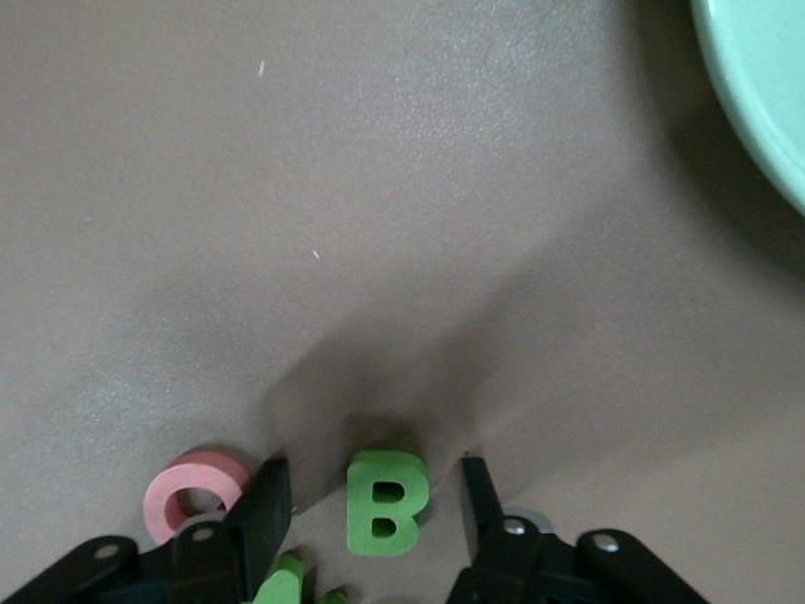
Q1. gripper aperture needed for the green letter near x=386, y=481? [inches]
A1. Maybe 0.9 inches.

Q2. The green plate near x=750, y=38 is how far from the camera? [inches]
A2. That's 4.9 inches.

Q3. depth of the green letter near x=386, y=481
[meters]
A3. About 0.145 meters from the camera.

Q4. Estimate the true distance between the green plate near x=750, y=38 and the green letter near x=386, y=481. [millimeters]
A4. Around 155 millimeters, point to point.

